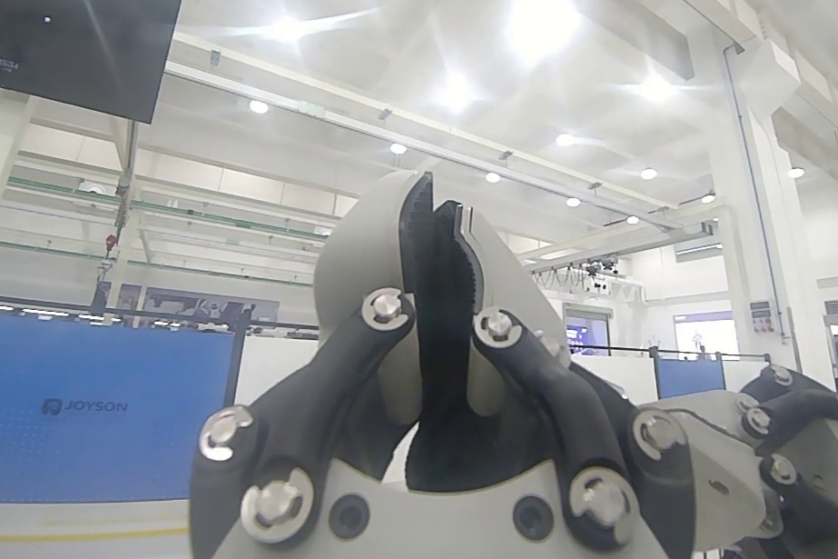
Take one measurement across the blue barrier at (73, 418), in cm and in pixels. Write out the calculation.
Real size: about 94.1 cm
Edge pixels: (66, 502), (81, 324)
Size in pixels = sqrt((81 - 66)^2 + (502 - 324)^2) = 179 px
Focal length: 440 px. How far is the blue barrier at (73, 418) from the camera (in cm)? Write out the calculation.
Distance from the camera = focal length * real size / size in pixels = 440 * 94.1 / 179 = 231.3 cm
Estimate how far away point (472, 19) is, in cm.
502.3
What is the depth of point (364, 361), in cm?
9.0
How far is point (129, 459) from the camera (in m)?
2.344
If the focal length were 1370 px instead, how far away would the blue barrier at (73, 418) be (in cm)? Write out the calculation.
Distance from the camera = focal length * real size / size in pixels = 1370 * 94.1 / 179 = 720.2 cm
